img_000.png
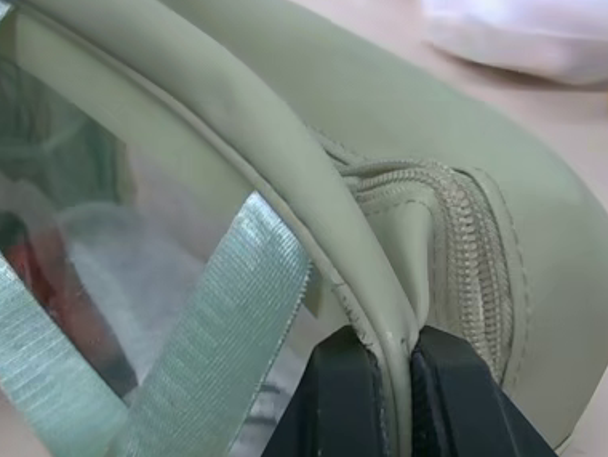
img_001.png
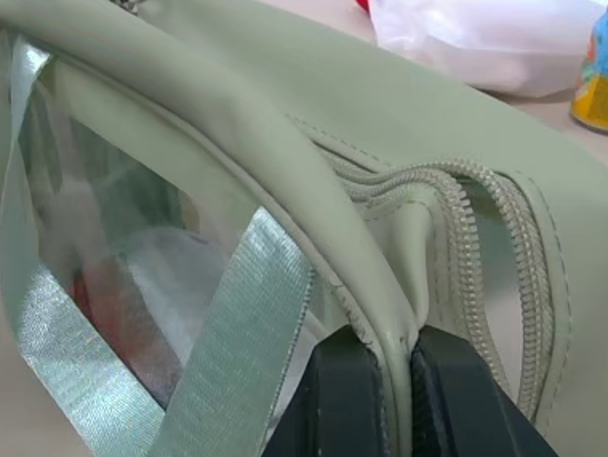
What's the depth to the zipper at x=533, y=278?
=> 11.0 cm
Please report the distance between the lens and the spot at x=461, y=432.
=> 6.7 cm
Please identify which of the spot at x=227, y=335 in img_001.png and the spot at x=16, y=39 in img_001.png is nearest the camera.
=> the spot at x=227, y=335 in img_001.png
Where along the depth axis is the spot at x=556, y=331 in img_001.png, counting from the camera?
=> 11.2 cm
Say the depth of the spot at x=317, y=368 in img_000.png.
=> 7.6 cm
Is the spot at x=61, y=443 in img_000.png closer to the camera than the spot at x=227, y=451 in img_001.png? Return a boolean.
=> false
